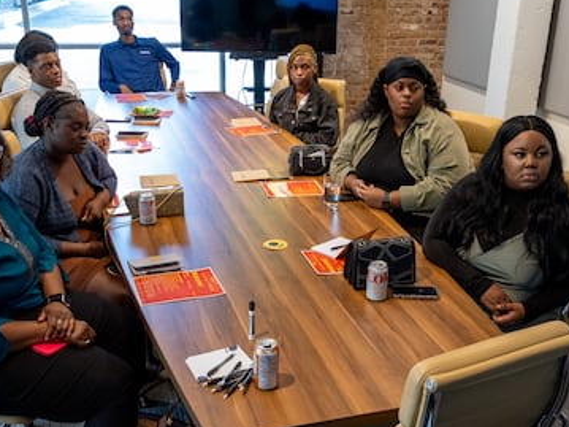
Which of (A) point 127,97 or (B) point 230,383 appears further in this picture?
(A) point 127,97

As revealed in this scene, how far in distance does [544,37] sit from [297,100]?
7.71ft

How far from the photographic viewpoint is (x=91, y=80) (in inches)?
272

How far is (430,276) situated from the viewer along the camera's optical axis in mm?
2241

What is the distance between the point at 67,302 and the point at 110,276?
0.31 meters

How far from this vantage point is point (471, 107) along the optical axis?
671 cm

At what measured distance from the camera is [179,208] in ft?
9.00

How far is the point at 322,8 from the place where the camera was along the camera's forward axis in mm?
6312

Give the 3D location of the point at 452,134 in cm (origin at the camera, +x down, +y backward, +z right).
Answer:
(-35, -300, 74)

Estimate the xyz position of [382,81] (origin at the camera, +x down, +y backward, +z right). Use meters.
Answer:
(-0.60, -3.09, 0.45)

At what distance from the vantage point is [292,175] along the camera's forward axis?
3255 millimetres

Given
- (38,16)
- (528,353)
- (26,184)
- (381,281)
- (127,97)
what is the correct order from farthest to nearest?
(38,16)
(127,97)
(26,184)
(381,281)
(528,353)

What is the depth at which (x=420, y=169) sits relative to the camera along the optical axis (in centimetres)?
304

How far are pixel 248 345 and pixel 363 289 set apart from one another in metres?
0.47

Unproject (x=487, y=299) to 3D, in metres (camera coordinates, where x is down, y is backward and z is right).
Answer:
(0.29, -2.29, 0.68)

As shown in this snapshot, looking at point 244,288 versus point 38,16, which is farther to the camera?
point 38,16

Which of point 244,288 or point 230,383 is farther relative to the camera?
point 244,288

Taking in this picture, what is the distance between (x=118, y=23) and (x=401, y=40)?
2.95 m

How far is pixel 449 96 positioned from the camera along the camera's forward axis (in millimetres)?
7134

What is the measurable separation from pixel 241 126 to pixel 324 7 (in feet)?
8.43

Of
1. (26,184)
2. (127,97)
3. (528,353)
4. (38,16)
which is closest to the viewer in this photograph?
(528,353)

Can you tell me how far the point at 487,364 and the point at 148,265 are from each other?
127 cm

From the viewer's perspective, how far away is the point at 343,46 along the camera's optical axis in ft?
23.2
